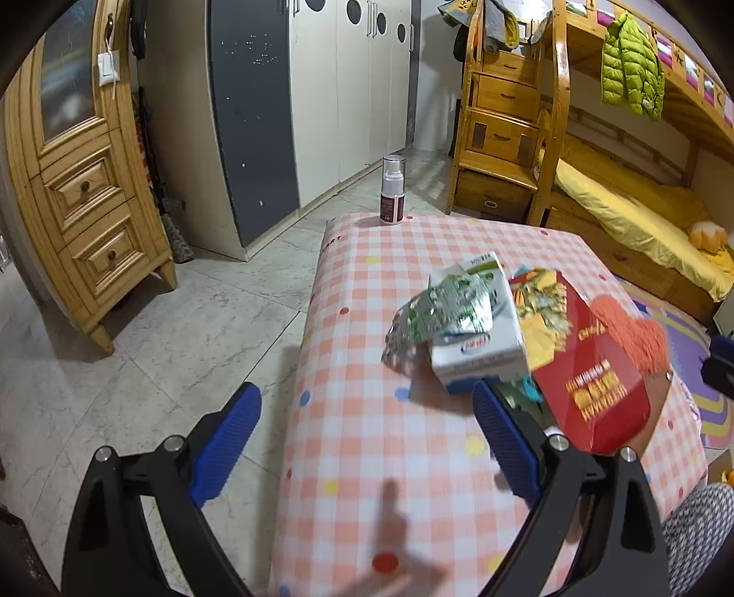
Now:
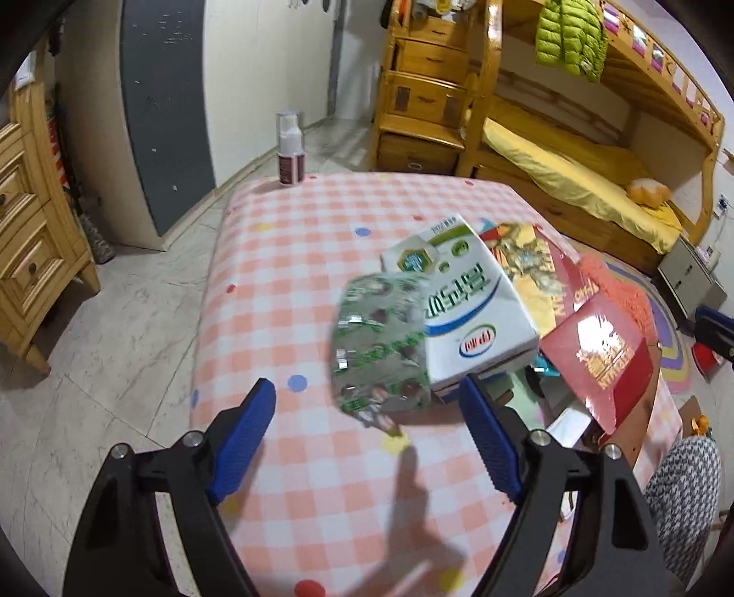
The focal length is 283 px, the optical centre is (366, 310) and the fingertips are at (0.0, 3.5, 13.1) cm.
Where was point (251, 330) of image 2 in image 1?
[363, 349]
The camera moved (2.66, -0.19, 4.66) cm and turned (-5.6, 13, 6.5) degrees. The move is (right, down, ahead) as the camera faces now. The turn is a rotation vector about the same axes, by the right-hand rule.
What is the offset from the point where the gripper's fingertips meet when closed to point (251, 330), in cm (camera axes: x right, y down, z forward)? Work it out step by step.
Same point in image 1: (363, 349)
Lens distortion: too large to triangulate
Depth: about 18.2 cm
Right of the camera: about -7.8 cm
Down from the camera: about 1.4 cm
From the fingertips = (right, down, depth) - fingertips = (-7.8, 1.4, 18.2) - (0.0, 3.5, 13.1) = (-7.8, -2.1, 5.1) cm
Would closing now pinch that exact spot? no
